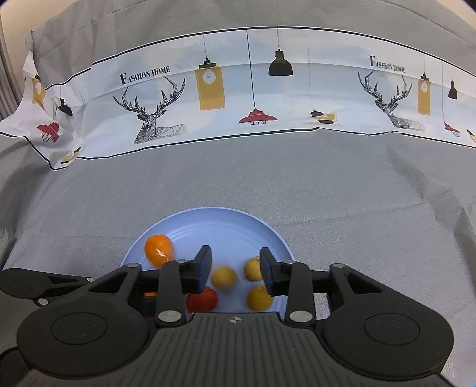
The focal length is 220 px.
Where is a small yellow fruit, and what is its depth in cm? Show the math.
Pixel: (252, 266)
Opposite edges: (250, 258), (254, 281)
Size in pixels = sqrt((254 - 250)^2 + (281 - 258)^2) = 23 px
Actual size ≈ 2.5 cm
Distance = focal length * actual size / size in pixels = 220 * 2.5 / 23 = 23.9 cm
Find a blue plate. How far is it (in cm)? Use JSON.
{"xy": [235, 235], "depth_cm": 26.5}
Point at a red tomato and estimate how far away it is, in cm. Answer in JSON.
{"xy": [205, 301], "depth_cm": 19.5}
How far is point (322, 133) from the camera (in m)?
0.394
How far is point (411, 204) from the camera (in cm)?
27.1
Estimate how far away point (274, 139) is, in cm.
39.7
